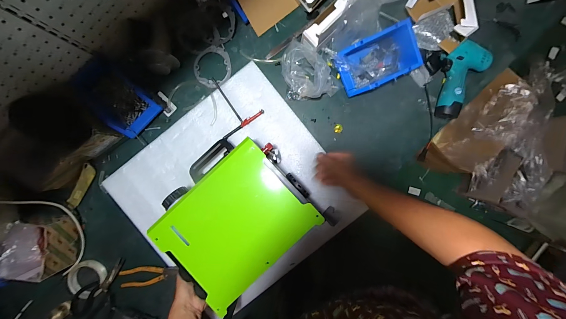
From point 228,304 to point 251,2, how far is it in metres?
0.696

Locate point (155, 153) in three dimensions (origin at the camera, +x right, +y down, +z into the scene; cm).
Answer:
(-34.1, -1.7, 65.8)

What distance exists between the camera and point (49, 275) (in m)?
0.578

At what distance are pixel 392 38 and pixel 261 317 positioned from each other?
50.19 inches

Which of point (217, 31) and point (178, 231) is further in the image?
point (217, 31)

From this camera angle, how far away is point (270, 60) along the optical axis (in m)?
0.665

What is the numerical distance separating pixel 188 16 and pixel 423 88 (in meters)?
0.646

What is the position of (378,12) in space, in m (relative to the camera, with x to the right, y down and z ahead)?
(0.242, -0.373, 0.625)

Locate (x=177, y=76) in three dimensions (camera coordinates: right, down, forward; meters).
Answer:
(-0.284, -0.222, 0.659)

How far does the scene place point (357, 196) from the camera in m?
0.516

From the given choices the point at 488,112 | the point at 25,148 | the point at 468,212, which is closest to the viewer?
the point at 25,148

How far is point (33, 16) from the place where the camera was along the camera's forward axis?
455 millimetres

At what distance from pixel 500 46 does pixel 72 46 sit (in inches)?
41.73

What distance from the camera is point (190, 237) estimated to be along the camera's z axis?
0.509 m

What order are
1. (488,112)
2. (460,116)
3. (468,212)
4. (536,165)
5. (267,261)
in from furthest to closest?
1. (468,212)
2. (460,116)
3. (488,112)
4. (536,165)
5. (267,261)

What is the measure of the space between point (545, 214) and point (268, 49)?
1548mm

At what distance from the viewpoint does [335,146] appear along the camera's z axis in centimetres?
67.0

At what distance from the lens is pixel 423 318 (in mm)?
281

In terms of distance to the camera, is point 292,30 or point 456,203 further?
point 456,203

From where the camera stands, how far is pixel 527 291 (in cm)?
25.4

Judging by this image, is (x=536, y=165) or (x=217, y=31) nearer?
(x=217, y=31)

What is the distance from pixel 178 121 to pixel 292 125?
12.04 inches

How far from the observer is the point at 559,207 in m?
1.176
